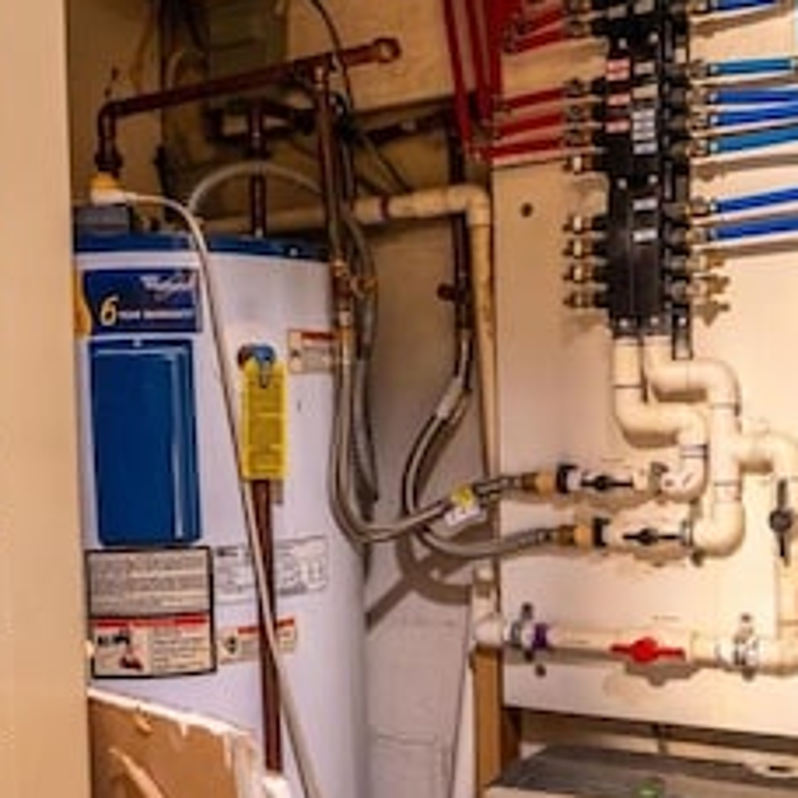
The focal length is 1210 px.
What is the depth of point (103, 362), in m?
1.601
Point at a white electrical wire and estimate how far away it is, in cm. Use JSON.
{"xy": [288, 705], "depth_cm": 173.9}
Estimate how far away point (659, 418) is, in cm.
172.9
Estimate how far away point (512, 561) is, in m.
1.877
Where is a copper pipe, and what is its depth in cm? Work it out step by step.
Location: (229, 89)
Edge pixels: (96, 131), (400, 43)
Span in the image = √((400 - 96)² + (131 - 43)²) = 316 px
Real span ≈ 48.2 cm
Depth = focal length × real span / span in the image = 1210 × 48.2 / 316 = 184.6 cm
